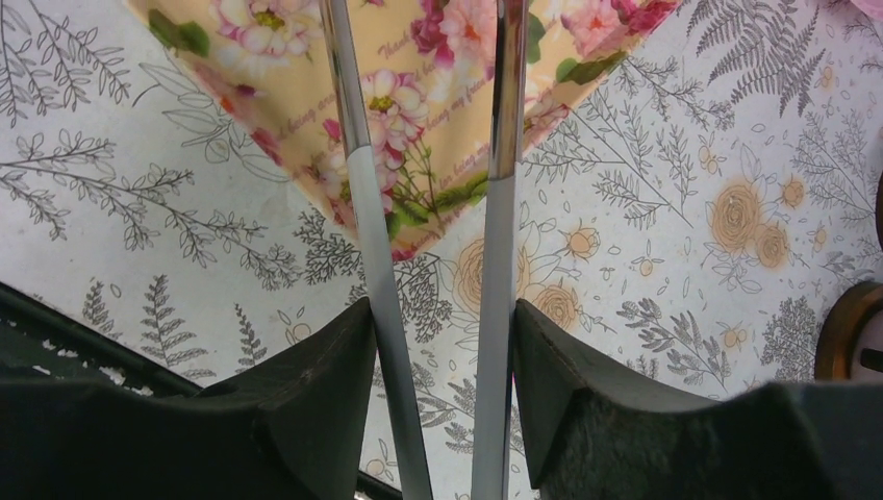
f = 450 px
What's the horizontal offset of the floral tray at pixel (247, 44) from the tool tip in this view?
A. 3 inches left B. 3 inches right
A
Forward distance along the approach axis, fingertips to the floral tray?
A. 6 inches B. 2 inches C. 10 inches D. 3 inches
D
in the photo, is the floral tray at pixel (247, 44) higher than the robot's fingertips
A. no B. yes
B
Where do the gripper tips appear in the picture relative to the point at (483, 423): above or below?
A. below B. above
B
